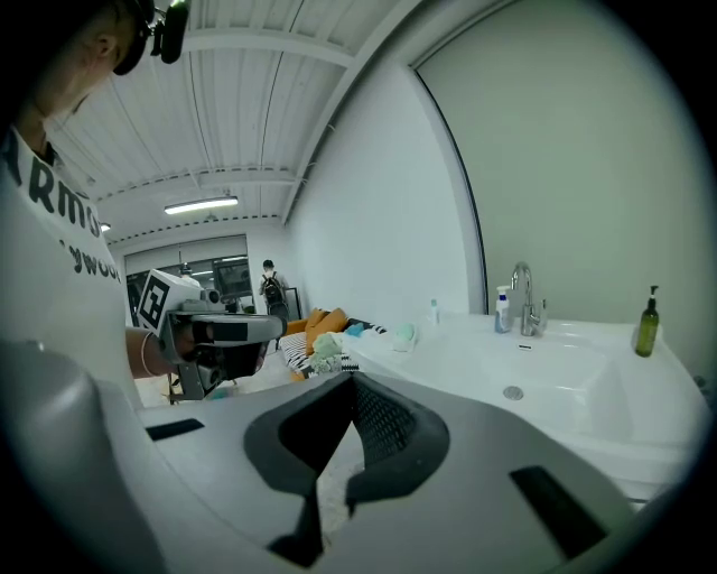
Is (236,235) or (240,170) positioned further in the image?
(236,235)

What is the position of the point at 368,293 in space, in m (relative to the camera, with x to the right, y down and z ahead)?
(0.094, 0.033, 1.335)

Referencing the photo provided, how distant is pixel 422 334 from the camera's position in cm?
67.7

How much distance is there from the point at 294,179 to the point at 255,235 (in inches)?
72.96

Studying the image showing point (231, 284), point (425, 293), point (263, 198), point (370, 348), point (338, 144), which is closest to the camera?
point (370, 348)

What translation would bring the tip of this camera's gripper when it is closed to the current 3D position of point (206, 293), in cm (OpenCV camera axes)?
(-20.4, -4.7, 8.6)

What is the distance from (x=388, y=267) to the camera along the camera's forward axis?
1.09 m

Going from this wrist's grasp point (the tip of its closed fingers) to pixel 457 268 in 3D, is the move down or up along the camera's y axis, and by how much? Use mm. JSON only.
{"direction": "up", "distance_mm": 146}

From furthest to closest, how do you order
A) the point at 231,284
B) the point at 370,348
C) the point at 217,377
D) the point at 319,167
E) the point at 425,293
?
the point at 231,284 > the point at 319,167 > the point at 425,293 > the point at 370,348 > the point at 217,377

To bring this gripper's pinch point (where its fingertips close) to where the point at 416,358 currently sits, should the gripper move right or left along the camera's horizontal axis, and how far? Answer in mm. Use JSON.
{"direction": "right", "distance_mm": 208}

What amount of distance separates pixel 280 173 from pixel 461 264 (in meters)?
2.69

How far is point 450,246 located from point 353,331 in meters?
0.97

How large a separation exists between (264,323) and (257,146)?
248.1 centimetres

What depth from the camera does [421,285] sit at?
881 mm

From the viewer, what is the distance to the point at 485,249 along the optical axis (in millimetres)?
705

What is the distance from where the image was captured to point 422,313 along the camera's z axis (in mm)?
900

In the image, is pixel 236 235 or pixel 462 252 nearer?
pixel 462 252

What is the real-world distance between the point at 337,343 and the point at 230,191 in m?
3.01

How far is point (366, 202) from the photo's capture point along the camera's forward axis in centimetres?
116.3

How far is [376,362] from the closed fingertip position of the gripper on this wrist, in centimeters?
43.4

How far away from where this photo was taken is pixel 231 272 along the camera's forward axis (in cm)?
326.4

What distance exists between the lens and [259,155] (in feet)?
5.45

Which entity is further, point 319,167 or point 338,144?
point 319,167

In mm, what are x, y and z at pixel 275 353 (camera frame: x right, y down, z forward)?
(-1324, 1056, 2502)

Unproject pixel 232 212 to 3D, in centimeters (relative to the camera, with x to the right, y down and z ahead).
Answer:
(-259.8, -161.2, 289.7)

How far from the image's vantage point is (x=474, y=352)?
1.540 feet

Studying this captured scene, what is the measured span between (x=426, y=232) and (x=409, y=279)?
0.28 meters
